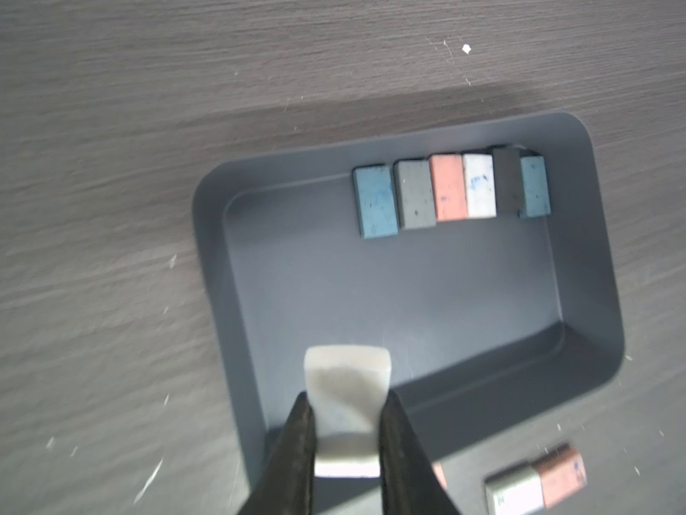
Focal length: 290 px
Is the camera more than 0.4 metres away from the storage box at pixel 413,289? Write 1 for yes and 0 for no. 0
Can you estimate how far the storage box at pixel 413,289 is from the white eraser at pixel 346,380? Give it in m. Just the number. 0.14
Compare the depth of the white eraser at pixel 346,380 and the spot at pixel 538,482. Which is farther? spot at pixel 538,482
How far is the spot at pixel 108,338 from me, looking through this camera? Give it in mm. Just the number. 169
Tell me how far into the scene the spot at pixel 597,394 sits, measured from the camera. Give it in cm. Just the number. 26
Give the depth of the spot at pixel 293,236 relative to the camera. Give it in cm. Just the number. 19
